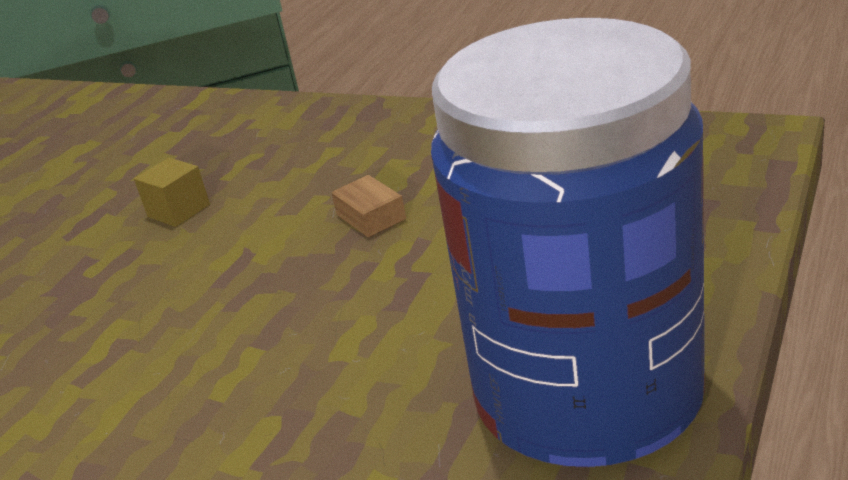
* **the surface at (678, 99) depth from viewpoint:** 25 centimetres
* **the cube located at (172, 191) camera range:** 46 centimetres
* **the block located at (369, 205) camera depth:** 43 centimetres
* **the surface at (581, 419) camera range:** 29 centimetres
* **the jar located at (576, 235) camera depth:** 25 centimetres
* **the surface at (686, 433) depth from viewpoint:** 31 centimetres
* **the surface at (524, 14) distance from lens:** 304 centimetres
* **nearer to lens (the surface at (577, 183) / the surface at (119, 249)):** the surface at (577, 183)
